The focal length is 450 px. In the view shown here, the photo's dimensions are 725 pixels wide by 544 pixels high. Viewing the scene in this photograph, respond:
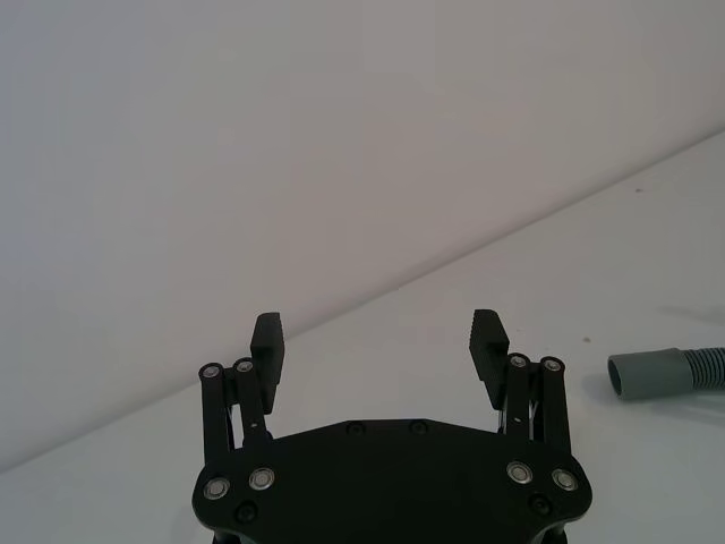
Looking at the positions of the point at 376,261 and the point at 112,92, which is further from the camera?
the point at 376,261

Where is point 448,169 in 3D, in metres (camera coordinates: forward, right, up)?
(0.441, 0.086, 0.103)

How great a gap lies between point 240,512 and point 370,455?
29 millimetres

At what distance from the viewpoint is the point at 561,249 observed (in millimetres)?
418

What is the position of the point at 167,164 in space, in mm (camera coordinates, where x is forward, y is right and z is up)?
(305, -134, 75)

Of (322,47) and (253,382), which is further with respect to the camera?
(322,47)

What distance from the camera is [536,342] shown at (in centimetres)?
31.3

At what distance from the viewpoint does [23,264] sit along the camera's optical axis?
0.928ft

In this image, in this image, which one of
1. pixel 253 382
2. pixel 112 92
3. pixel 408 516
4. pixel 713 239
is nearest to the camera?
pixel 408 516

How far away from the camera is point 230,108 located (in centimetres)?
31.3

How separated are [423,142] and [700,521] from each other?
1.084 feet

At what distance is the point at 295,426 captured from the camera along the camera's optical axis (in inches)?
10.71

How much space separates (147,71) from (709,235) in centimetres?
49.1

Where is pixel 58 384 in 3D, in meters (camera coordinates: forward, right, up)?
(0.324, -0.223, -0.081)

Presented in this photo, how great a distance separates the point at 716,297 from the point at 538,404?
0.987 feet

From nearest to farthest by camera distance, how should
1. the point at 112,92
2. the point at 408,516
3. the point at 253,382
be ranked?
the point at 408,516 < the point at 253,382 < the point at 112,92

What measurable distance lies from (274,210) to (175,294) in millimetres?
100

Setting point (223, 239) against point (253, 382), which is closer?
point (253, 382)

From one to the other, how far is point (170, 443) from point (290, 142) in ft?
0.771

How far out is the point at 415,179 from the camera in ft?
1.388

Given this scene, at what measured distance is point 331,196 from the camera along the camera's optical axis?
1.251 feet

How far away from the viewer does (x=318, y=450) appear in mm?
100

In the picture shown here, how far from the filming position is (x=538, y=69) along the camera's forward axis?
447 mm
